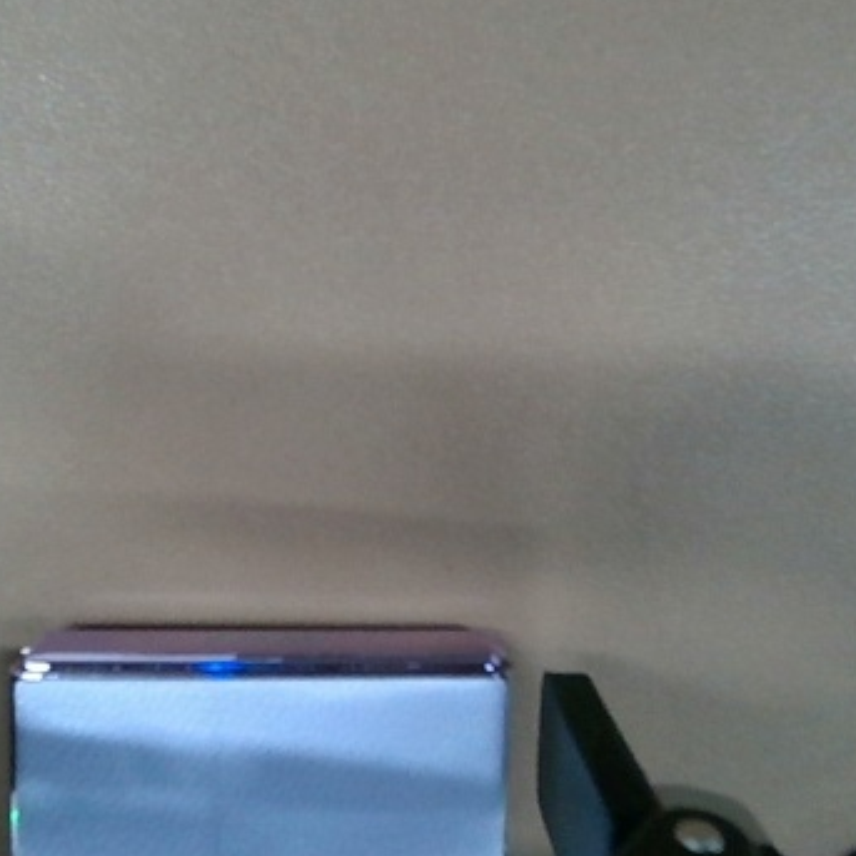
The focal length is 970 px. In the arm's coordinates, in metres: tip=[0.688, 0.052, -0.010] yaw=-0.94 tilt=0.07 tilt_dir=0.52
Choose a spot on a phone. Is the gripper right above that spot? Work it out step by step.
Phone: pixel (258, 804)
Going straight down, the gripper lands at: (267, 697)
Error right in the image ≈ -0.001 m
Error up in the image ≈ -0.007 m
Image right, in the arm's axes = (cos(yaw), sin(yaw)) = (cos(-0.94), sin(-0.94)) = (0.590, -0.808)
Image up, in the arm's axes = (-sin(yaw), cos(yaw)) = (0.808, 0.590)
Move = error right · image right + error up · image up = -0.001 · (0.590, -0.808) + (-0.007) · (0.808, 0.590) = (-0.006, -0.003) m
Goal = tip + move = (0.688, 0.052) + (-0.006, -0.003) = (0.682, 0.049) m
Length of the move = √((-0.006)² + (-0.003)²) = 0.007 m
Lined up (within 0.02 m)? 0.007 < 0.02, so yes
